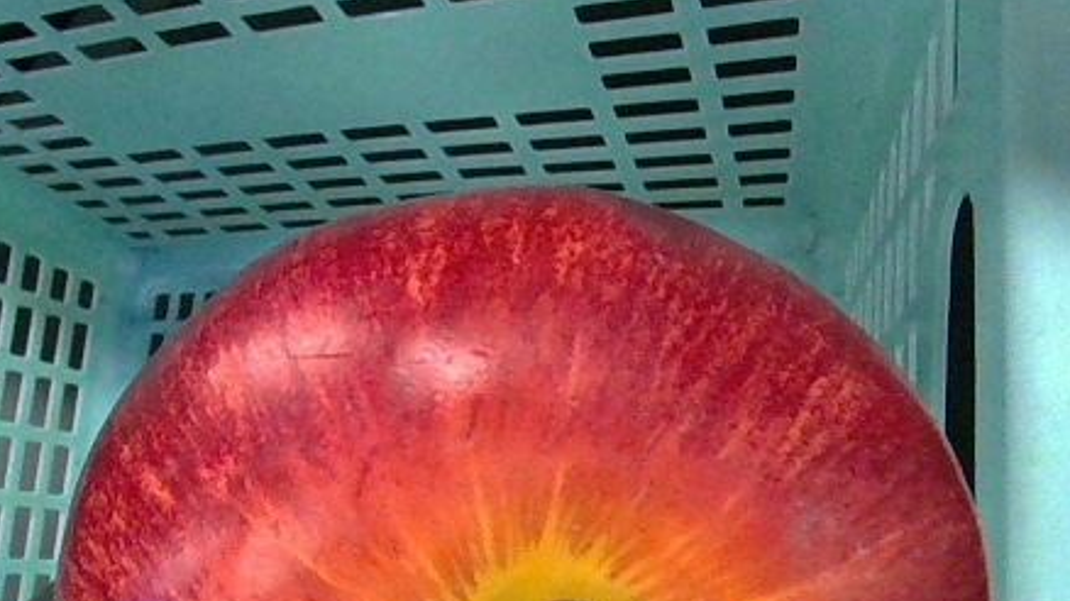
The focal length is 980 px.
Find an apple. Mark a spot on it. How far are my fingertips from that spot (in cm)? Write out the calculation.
Where the fingertips would meet: pixel (492, 594), depth ≈ 10.0 cm
Apple: pixel (528, 538), depth ≈ 6.6 cm
Ahead = object depth - fingertip depth = 6.6 - 10.0 = -3.4 cm
Right of the fingertips ≈ 0.0 cm
Down from the fingertips ≈ -1.1 cm
Distance = sqrt(ahead^2 + right^2 + down^2) = sqrt((-3.4)^2 + 0.0^2 + (-1.1)^2) = 3.6 cm
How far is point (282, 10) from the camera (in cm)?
26.1
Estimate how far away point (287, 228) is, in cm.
39.7
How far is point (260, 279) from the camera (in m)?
0.075
